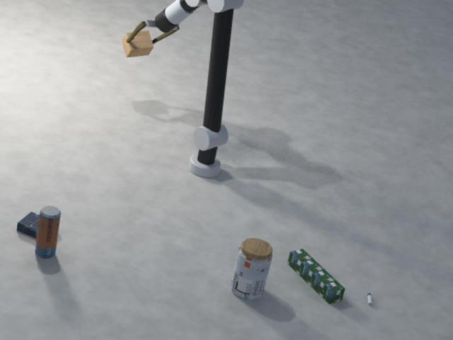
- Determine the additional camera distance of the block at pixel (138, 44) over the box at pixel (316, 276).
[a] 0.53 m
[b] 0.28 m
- [a] 0.53 m
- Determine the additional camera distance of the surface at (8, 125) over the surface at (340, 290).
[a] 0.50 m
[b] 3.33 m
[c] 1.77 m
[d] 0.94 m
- [a] 0.50 m
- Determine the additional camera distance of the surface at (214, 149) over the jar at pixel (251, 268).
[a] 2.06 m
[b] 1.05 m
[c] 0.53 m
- [c] 0.53 m
